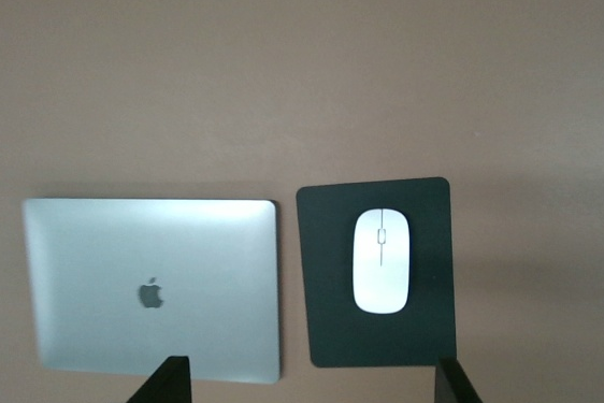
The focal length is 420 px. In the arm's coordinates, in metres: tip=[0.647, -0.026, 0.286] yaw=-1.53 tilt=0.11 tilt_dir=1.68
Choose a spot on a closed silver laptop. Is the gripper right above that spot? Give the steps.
Closed silver laptop: pixel (154, 283)
Where the gripper would land: (358, 255)
Offset right in the picture ≈ -0.237 m
Offset up in the picture ≈ -0.034 m
Picture right, in the arm's axes = (cos(yaw), sin(yaw)) = (cos(-1.53), sin(-1.53)) = (0.041, -0.999)
Picture up, in the arm's axes = (-sin(yaw), cos(yaw)) = (0.999, 0.041)
Move = offset right × picture right + offset up × picture up = -0.237 × (0.041, -0.999) + (-0.034) × (0.999, 0.041) = (-0.044, 0.235) m
Target = tip + move = (0.647, -0.026) + (-0.044, 0.235) = (0.603, 0.209) m
Distance to move = √((-0.044)² + 0.235²) = 0.239 m
Lined up (within 0.02 m)? 0.239 ≥ 0.02, so no
